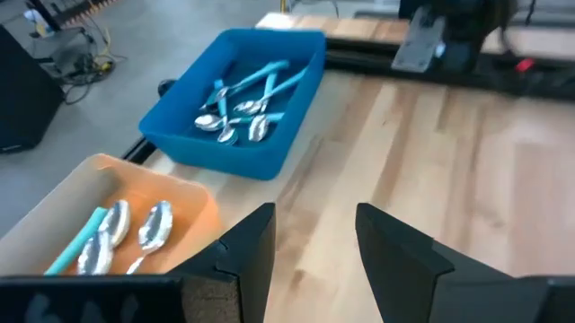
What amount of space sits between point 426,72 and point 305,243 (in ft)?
1.006

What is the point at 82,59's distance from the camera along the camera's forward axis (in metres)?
2.643

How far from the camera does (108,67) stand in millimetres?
2525

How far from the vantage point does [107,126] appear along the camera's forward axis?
2010 millimetres

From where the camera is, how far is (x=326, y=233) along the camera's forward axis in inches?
12.07

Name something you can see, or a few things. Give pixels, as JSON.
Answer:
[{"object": "orange tray", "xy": [199, 211]}]

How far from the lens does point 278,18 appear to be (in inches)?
25.15

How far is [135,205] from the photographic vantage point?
14.48 inches

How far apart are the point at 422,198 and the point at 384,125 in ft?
0.391

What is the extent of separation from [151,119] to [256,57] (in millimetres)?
227

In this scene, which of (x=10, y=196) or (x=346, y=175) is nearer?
(x=346, y=175)

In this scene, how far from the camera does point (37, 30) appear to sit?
2877 millimetres

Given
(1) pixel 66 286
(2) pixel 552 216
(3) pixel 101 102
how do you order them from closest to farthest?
(1) pixel 66 286
(2) pixel 552 216
(3) pixel 101 102

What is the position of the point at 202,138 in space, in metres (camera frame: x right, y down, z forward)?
(-0.129, -0.038, 0.429)

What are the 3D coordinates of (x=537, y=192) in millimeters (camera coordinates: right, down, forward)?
(255, 29, 296)

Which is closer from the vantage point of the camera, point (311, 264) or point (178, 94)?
point (311, 264)

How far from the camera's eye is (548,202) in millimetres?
288

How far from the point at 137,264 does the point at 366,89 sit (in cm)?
38.2
